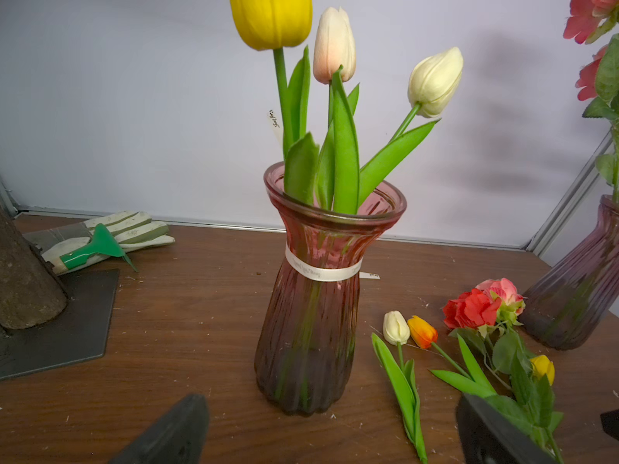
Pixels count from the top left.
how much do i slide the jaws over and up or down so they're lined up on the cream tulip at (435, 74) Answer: 7.6 cm to the right; 10.9 cm up
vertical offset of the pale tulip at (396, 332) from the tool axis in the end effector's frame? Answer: 16.5 cm down
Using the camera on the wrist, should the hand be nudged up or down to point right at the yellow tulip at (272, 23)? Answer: up
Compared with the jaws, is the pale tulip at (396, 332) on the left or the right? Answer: right
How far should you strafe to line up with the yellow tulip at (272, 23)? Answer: 2.3 cm to the left
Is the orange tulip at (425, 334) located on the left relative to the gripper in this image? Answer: no
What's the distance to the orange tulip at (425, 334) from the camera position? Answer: 36.5 cm
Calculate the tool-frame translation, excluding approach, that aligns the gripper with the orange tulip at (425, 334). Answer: 13.5 cm to the right; 17.5 cm down
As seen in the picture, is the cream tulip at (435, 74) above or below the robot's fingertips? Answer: above
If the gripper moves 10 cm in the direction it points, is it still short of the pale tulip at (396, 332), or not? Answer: yes
